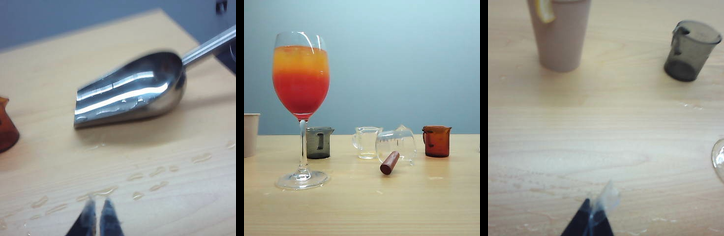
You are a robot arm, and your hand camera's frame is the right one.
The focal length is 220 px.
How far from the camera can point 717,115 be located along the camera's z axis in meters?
0.277

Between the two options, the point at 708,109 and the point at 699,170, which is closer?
the point at 699,170

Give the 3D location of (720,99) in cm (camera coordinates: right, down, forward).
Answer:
(15.5, -2.5, 29.9)

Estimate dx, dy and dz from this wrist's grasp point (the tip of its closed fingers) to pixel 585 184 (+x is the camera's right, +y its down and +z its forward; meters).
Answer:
(-0.012, 0.019, 0.100)

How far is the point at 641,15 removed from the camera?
1.423 ft

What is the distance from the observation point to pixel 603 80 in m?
0.290

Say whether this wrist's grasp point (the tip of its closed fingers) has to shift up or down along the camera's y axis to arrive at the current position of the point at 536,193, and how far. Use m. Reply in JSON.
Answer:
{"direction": "down", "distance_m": 0.024}

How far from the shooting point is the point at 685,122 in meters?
0.261

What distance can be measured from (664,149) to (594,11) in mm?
305

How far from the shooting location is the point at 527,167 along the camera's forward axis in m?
0.198

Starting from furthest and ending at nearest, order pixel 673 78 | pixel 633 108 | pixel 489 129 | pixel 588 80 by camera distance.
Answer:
pixel 673 78 → pixel 588 80 → pixel 633 108 → pixel 489 129

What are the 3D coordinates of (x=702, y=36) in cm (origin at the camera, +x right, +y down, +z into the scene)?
(13.4, -11.3, 30.6)

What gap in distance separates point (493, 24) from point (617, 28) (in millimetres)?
193

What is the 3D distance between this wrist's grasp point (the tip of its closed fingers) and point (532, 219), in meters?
0.099

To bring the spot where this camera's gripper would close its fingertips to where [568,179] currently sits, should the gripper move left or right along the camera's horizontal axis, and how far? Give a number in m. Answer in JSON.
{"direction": "left", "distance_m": 0.026}

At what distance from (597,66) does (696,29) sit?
0.147 metres

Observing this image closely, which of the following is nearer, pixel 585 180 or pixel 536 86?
pixel 585 180

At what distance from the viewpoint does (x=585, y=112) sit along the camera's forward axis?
249 mm

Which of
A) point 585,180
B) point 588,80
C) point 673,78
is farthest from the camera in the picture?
point 673,78

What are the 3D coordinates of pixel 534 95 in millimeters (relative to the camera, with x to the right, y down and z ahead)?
(-80, -26, 255)

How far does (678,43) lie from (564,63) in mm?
147

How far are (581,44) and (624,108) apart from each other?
0.311 feet

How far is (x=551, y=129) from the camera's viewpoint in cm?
22.8

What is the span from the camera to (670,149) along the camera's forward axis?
232 millimetres

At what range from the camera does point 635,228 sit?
17.7 centimetres

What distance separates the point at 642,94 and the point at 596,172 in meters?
0.125

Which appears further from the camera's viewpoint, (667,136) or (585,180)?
(667,136)
